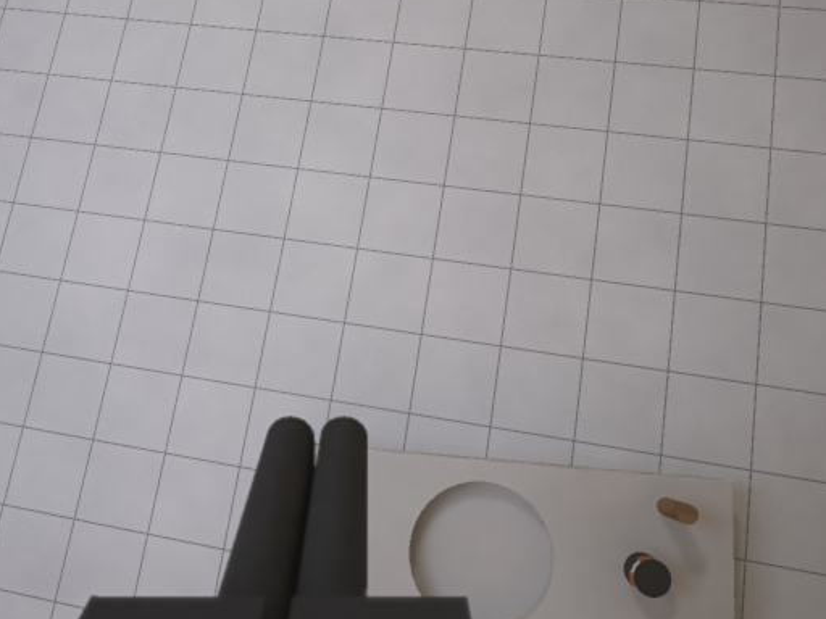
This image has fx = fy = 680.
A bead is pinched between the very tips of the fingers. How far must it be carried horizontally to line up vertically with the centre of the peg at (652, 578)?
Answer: 9.6 centimetres
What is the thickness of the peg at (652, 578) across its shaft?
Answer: 1.2 centimetres
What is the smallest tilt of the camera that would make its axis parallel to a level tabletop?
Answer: 80 degrees
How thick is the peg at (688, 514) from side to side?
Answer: 0.6 centimetres
